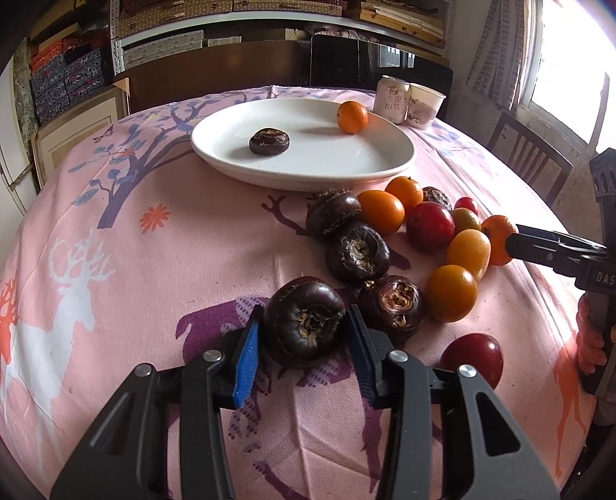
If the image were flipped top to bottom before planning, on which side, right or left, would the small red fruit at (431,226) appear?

Right.

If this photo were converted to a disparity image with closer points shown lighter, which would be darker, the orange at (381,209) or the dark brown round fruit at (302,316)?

The orange.

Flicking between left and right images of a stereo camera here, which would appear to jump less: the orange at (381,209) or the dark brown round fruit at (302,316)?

The orange.

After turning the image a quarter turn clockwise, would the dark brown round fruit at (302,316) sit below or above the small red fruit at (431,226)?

Above.

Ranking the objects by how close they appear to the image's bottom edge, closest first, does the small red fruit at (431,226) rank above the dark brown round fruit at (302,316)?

No.

